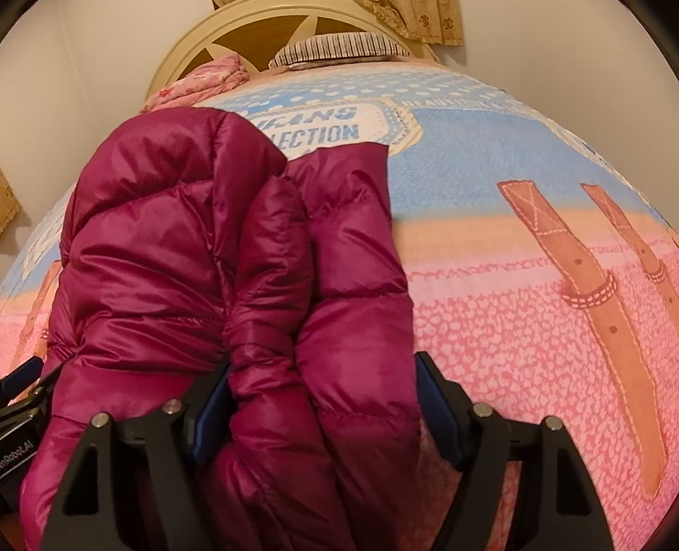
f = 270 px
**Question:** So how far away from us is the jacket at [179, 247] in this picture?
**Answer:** 99 millimetres

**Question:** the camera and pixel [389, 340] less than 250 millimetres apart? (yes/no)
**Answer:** yes

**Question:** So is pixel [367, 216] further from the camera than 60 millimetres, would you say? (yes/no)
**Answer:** yes

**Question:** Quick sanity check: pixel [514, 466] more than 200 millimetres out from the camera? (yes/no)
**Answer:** no

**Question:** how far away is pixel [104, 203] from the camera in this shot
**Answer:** 91 millimetres

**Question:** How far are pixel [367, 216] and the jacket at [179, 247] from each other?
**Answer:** 86 millimetres

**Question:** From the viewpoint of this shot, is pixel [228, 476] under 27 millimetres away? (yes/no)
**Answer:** no

